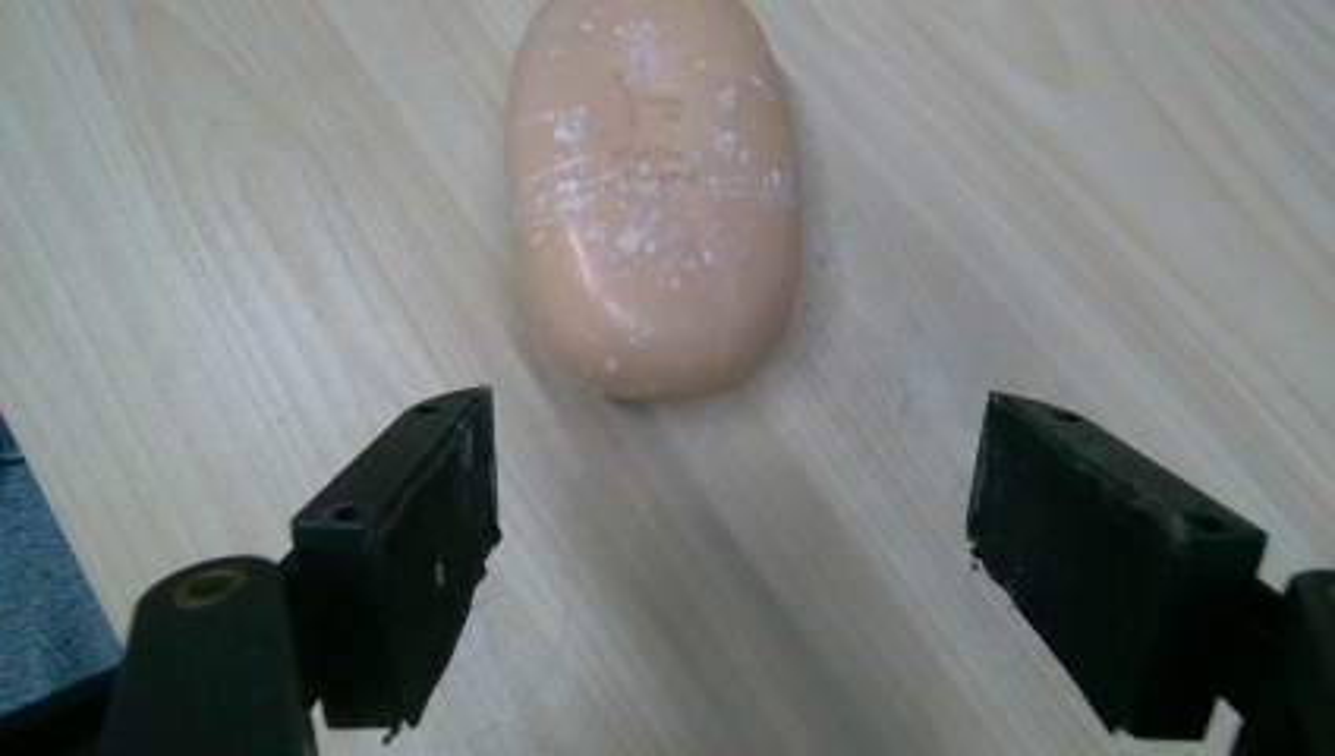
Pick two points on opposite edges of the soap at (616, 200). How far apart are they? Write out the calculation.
Real size ≈ 5.6 cm
Endpoints: (511, 200), (798, 200)
Size in pixels = 798 − 511 = 287 px
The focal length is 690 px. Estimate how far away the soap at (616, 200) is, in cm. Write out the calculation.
Distance from the camera = focal length × real size ÷ size in pixels = 690 × 5.6 ÷ 287 = 13.5 cm
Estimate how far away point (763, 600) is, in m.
0.14
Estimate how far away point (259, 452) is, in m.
0.15
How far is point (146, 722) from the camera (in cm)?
4.7
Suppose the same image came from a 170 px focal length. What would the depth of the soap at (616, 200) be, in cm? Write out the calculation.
Distance from the camera = focal length × real size ÷ size in pixels = 170 × 5.6 ÷ 287 = 3.3 cm
